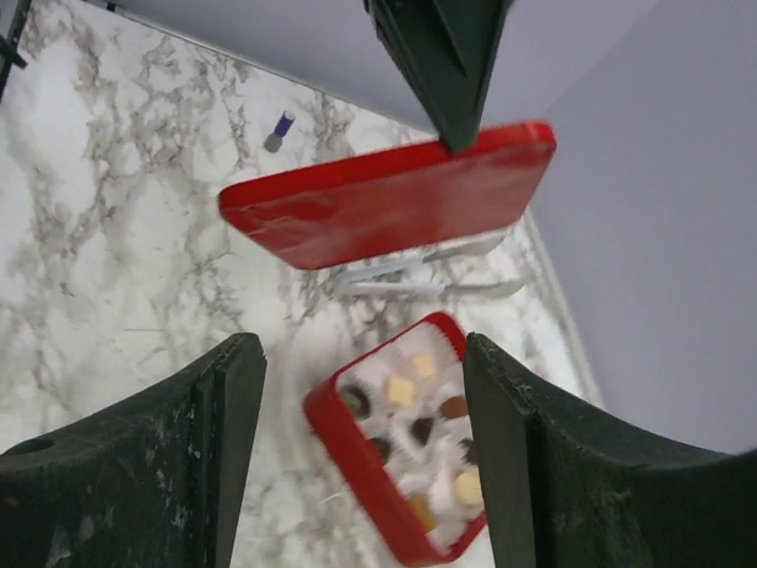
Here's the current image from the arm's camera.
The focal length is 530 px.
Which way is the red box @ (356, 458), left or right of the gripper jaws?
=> Left.
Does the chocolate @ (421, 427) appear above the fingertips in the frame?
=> No.
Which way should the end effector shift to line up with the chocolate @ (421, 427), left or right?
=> Right.
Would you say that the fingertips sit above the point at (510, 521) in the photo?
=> Yes.
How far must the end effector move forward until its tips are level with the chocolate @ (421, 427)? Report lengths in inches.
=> 5.7 in ahead.
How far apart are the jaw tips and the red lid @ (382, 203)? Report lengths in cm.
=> Estimated at 15.6 cm.
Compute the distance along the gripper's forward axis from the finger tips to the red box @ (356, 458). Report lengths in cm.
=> That'd be 8.9 cm.
